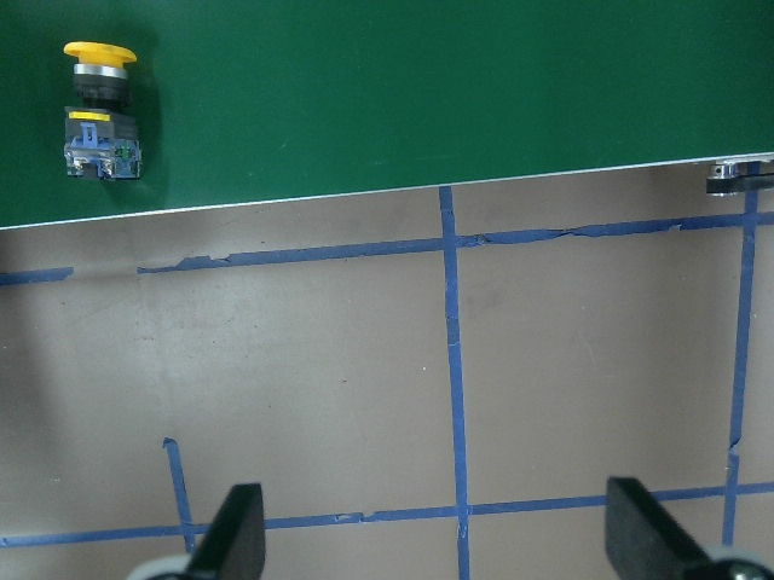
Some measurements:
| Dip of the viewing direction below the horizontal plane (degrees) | 77° |
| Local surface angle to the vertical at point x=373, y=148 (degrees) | 87° |
